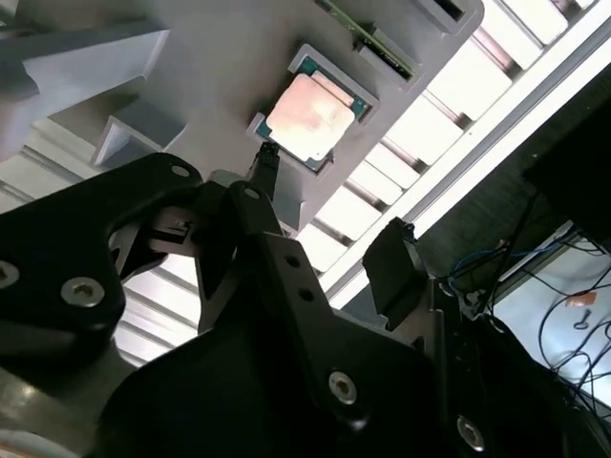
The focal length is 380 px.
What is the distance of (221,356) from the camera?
0.217 feet

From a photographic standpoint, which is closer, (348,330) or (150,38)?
(348,330)

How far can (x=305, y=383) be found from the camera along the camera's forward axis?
63 mm

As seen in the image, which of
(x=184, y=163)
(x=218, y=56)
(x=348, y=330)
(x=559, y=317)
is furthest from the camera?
(x=559, y=317)

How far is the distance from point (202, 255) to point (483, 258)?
1334 millimetres

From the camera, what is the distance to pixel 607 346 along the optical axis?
135.0 cm

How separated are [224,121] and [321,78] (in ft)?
0.228

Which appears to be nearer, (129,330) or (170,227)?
(170,227)

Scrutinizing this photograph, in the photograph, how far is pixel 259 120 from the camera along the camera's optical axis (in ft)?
0.758

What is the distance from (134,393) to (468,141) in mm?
254

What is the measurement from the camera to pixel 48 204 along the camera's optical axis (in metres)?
0.075

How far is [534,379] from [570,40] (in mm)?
218

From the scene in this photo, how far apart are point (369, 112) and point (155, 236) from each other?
0.165 meters

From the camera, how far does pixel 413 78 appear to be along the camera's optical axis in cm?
20.4

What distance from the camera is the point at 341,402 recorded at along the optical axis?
61mm

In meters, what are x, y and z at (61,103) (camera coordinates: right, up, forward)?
(-0.099, 0.051, 0.154)

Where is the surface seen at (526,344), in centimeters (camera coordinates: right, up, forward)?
(81.2, -43.0, 136.9)

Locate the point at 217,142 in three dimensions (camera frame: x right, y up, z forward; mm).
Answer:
(-58, 56, 253)

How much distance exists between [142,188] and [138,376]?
4.9 centimetres

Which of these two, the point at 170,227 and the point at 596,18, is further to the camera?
the point at 596,18

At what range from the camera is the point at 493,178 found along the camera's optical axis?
1.174m

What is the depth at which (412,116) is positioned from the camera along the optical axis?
0.806 ft

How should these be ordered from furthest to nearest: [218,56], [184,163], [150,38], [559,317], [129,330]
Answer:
[559,317] → [129,330] → [218,56] → [150,38] → [184,163]
